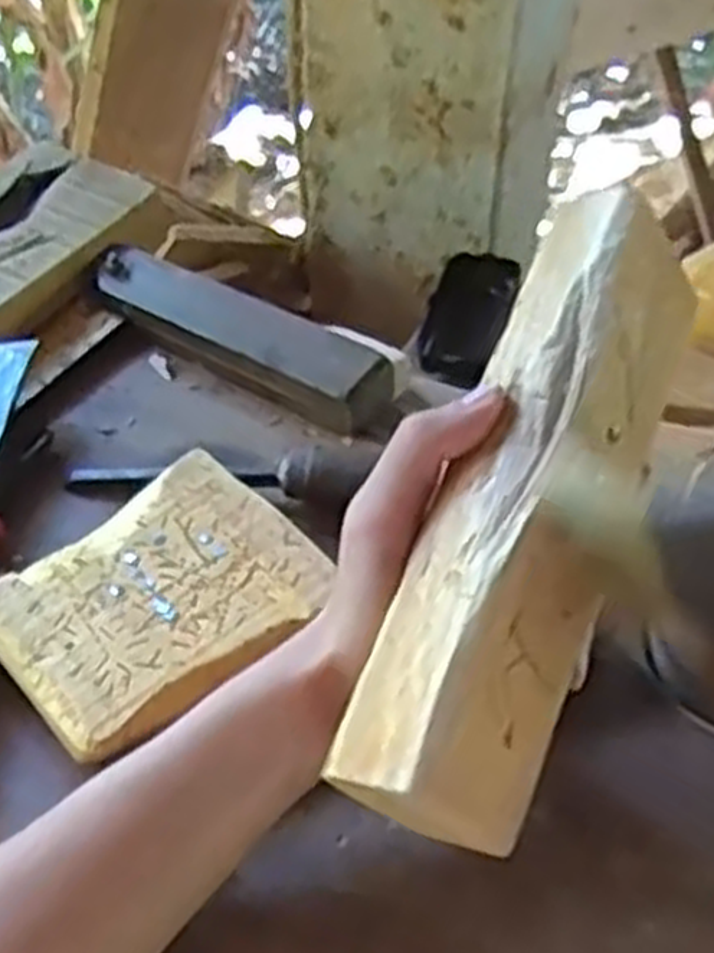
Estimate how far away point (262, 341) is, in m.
0.573
